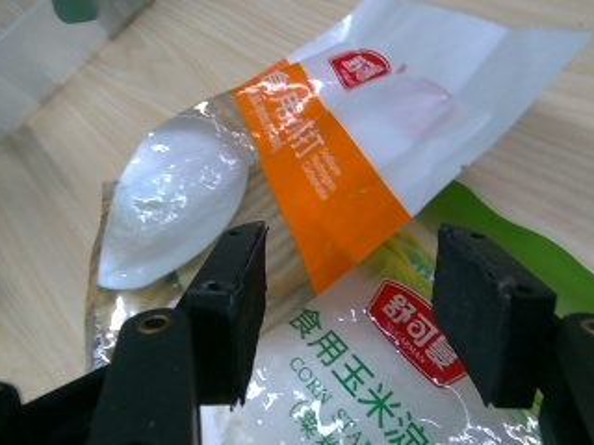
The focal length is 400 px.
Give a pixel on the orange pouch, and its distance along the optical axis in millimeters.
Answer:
(327,167), 149 millimeters

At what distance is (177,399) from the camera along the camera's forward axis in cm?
5.2

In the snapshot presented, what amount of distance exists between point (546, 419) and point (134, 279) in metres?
0.143

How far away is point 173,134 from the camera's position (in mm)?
194

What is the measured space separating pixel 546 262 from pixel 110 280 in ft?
0.561

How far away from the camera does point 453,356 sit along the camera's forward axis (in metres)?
0.130

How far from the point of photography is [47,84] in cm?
30.9

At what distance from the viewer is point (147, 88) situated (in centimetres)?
28.6

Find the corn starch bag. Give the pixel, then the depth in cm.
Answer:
[355,369], 13.3 cm

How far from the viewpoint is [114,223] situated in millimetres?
185

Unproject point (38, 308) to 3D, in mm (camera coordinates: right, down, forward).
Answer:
(-145, 48, 230)

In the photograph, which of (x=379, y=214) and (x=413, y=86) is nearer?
(x=379, y=214)

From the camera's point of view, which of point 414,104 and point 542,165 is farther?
point 542,165

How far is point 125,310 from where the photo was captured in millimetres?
158

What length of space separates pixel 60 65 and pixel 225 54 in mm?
135

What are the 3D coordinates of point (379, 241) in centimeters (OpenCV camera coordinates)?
(2.5, 0.6, 12.1)

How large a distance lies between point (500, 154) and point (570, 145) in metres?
0.028

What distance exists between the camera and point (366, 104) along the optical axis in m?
0.158

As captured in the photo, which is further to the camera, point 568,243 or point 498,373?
point 568,243
